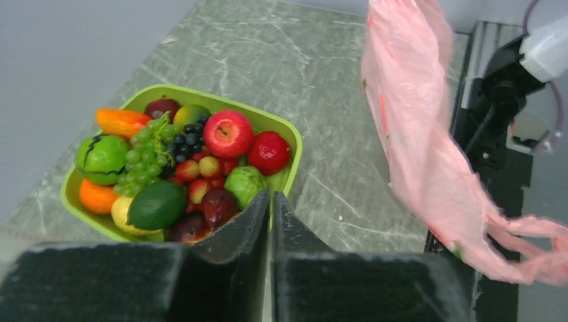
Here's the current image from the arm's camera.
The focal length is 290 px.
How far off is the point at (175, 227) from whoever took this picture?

0.421 metres

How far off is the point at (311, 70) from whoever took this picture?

0.643 metres

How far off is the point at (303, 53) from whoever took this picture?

0.671 metres

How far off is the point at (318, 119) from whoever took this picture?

0.575 metres

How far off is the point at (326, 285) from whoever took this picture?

0.032 metres

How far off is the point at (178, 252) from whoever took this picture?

0.040 metres

